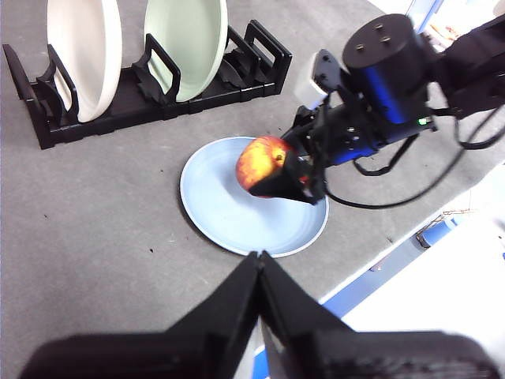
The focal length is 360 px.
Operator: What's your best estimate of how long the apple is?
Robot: 7.2cm
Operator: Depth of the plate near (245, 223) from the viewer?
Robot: 45.5cm
